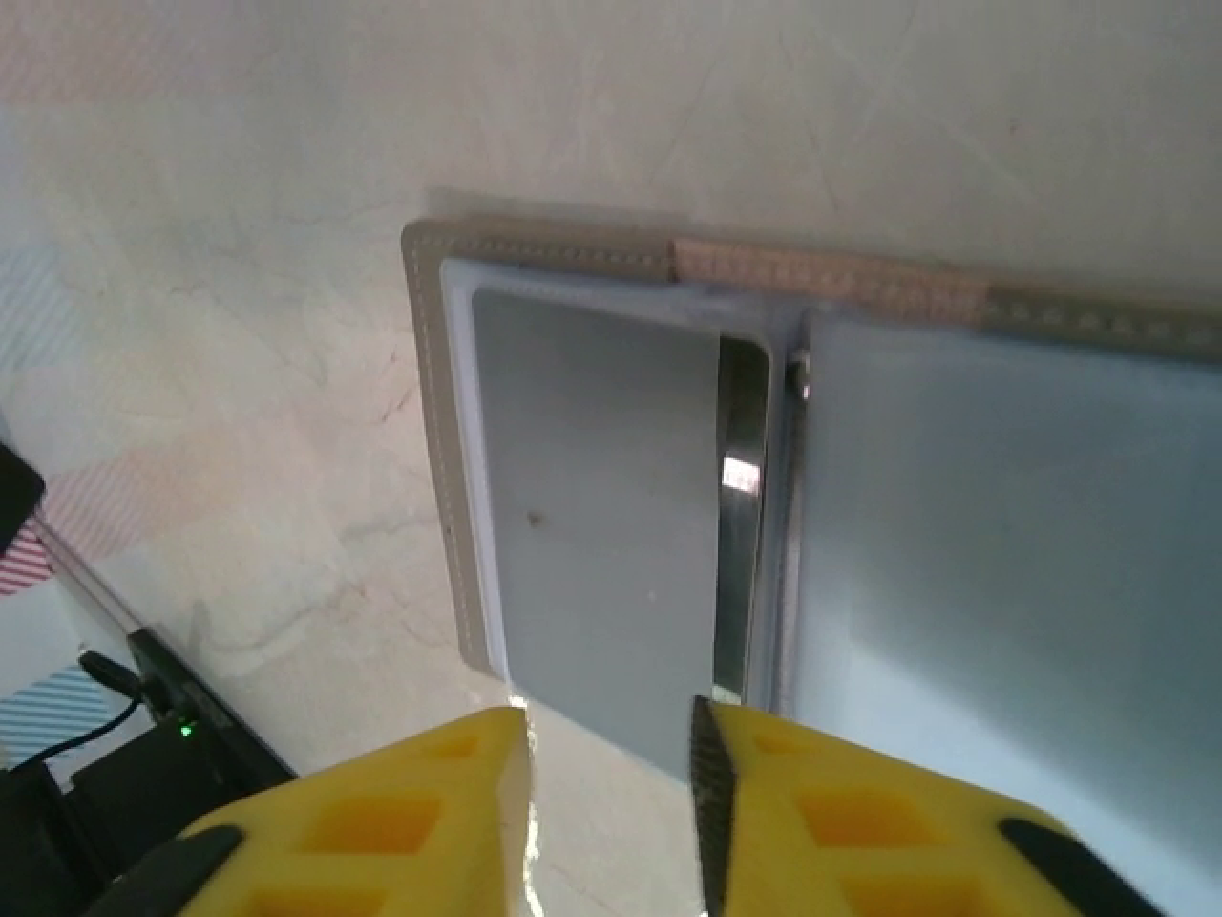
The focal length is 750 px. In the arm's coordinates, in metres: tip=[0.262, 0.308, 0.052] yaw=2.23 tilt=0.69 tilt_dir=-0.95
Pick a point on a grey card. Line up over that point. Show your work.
Grey card: at (592, 516)
Where the gripper would land: (742, 622)
Error right in the picture: about -0.029 m
Error up in the picture: about 0.010 m
Picture right, in the arm's axes = (cos(yaw), sin(yaw)) = (cos(2.23), sin(2.23)) = (-0.612, 0.790)
Picture up, in the arm's axes = (-sin(yaw), cos(yaw)) = (-0.790, -0.612)
Move = error right * picture right + error up * picture up = -0.029 * (-0.612, 0.790) + 0.010 * (-0.790, -0.612) = (0.010, -0.029) m
Goal = tip + move = (0.262, 0.308) + (0.010, -0.029) = (0.272, 0.279) m
Distance to move = sqrt(0.010^2 + (-0.029)^2) = 0.031 m
Lined up already (within 0.02 m)? 0.031 >= 0.02, so no
